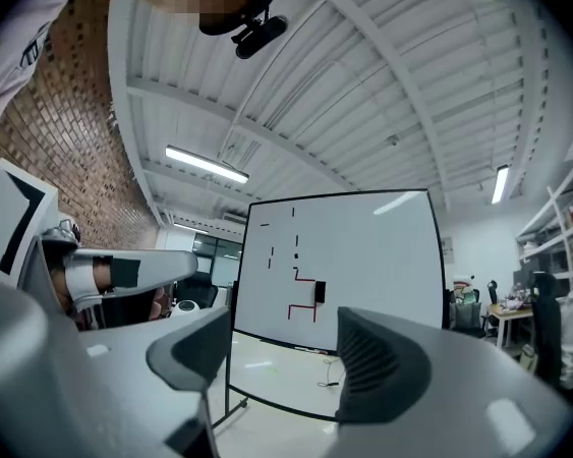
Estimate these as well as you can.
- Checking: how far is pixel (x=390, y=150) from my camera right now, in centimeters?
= 180.2
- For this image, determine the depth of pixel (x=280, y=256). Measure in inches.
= 36.1
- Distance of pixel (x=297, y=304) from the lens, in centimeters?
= 78.6
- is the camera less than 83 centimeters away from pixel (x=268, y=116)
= no
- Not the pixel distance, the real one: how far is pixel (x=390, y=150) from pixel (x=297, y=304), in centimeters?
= 230.0
